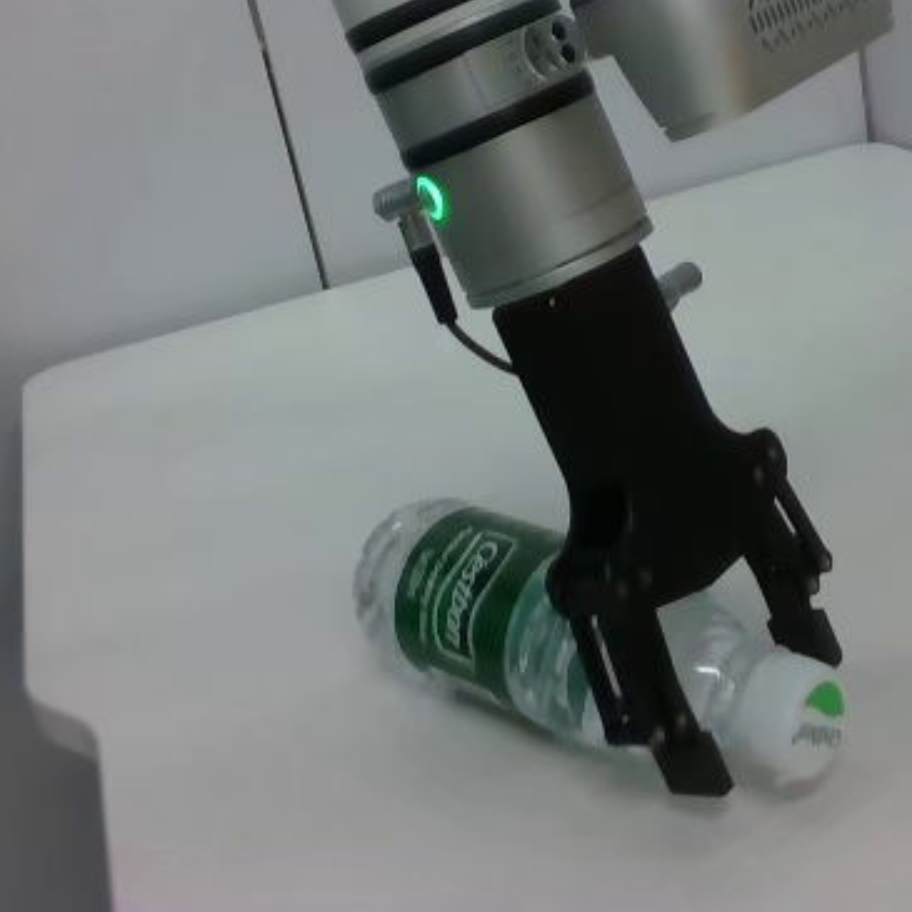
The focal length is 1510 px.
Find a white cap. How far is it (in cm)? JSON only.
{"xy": [793, 700], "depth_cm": 41.2}
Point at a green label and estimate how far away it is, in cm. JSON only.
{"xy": [478, 560], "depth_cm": 47.7}
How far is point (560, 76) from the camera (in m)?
0.39
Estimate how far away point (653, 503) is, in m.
0.40
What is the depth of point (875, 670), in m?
0.49
